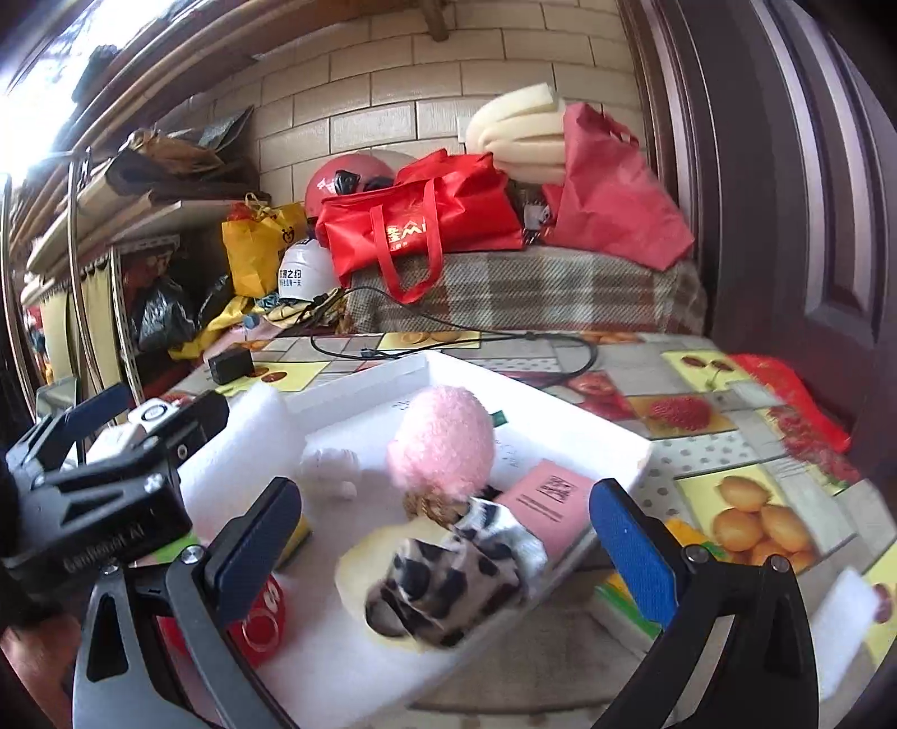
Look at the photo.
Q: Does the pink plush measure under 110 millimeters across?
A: yes
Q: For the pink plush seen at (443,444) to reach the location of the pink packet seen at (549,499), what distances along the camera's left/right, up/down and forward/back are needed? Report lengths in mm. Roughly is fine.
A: right: 58 millimeters, down: 32 millimeters, back: 2 millimeters
